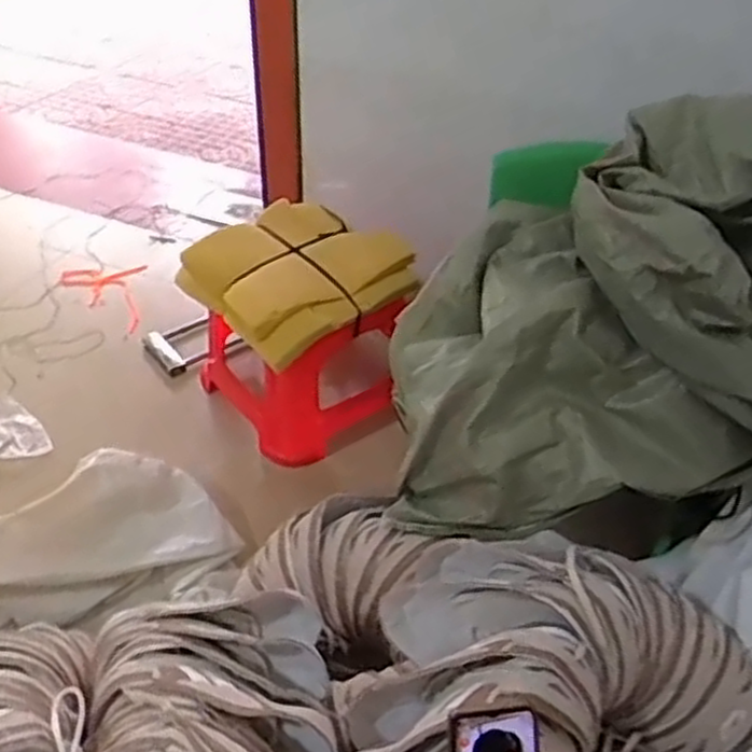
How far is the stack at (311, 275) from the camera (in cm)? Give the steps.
Endpoints: (176, 275), (418, 287)
True size ≈ 37.8 cm
Apparent size = sqrt((418 - 176)^2 + (287 - 275)^2) = 242 px
Focal length ≈ 810 px
Distance = focal length * true size / apparent size = 810 * 37.8 / 242 = 126.5 cm
